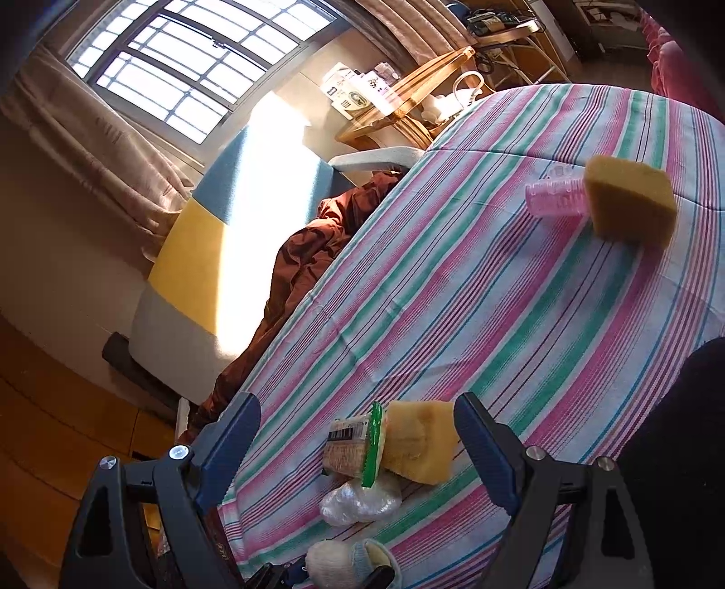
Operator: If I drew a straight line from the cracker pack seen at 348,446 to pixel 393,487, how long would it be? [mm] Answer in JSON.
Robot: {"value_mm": 47}
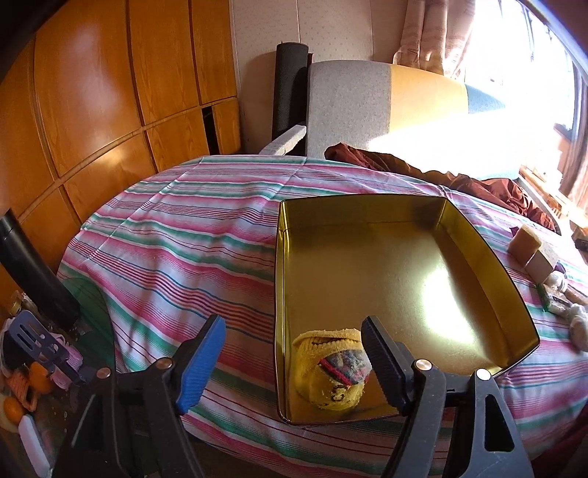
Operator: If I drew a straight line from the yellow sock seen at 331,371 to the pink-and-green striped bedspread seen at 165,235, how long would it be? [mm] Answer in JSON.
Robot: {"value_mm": 342}
